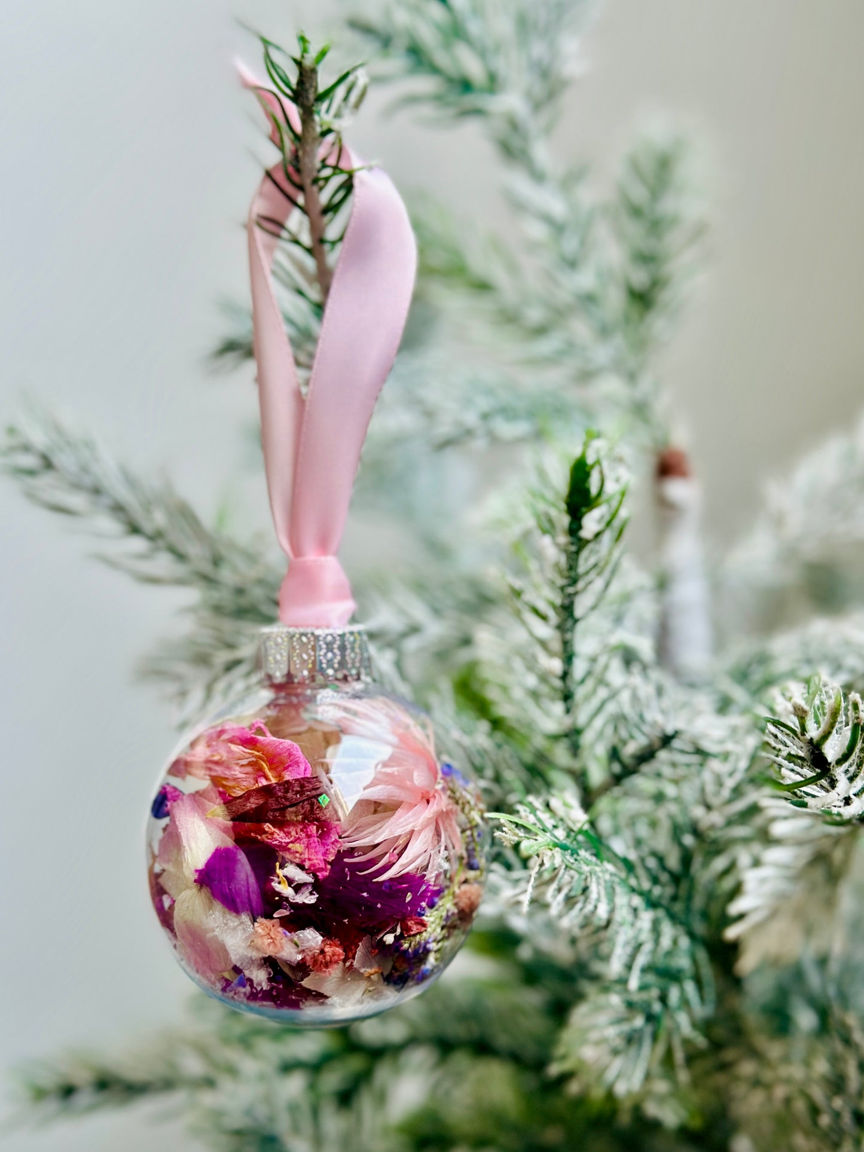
the silver ornament cap at column 314, row 654 estimated length: 2 cm.
the ribbon loop at column 333, row 384 measured length: 9 cm.
the ribbon loop at column 333, row 384 depth: 25 cm.
